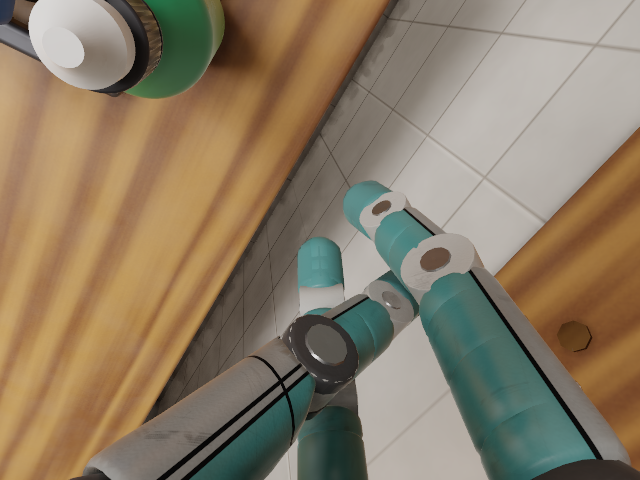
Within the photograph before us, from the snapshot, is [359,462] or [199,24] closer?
[359,462]

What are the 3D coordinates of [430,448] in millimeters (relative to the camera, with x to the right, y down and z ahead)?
(133, 251, 442)

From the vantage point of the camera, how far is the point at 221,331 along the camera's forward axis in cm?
140.1

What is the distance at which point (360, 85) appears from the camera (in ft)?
3.62

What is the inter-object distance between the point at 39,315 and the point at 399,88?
0.81m

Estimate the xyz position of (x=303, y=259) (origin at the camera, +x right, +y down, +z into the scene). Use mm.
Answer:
(-6, 8, 143)

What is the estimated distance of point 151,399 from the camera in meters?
0.52

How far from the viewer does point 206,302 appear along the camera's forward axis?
0.44 metres

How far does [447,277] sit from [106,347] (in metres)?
0.49

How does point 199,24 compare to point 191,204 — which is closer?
point 199,24

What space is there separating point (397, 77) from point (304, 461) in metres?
0.95

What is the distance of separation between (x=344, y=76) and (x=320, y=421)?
303 millimetres

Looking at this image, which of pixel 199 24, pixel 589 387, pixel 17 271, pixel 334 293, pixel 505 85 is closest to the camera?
pixel 334 293

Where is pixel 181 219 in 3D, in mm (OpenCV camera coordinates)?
(-143, -21, 378)

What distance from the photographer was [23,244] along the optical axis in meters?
0.36

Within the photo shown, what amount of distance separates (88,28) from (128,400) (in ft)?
1.76

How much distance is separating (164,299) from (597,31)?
0.62m

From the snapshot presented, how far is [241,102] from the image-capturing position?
12.85 inches

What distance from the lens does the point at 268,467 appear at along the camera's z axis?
0.06 m

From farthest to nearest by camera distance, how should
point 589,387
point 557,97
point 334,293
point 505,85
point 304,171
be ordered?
point 304,171 > point 505,85 > point 557,97 > point 589,387 > point 334,293

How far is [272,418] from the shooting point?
0.06 metres

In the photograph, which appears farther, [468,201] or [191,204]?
[468,201]

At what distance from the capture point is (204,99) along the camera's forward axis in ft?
1.05
